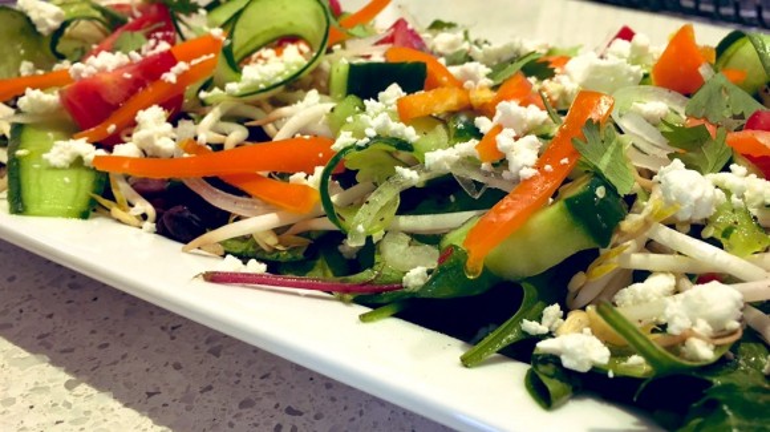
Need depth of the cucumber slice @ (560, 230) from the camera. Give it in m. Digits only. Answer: 0.287
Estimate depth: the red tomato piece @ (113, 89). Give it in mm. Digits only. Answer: 372
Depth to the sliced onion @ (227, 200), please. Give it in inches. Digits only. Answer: 13.4
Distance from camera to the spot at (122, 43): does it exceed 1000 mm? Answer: No.
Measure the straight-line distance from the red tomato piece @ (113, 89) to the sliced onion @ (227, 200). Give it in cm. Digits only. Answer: 6.0
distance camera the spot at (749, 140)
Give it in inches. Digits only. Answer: 12.0
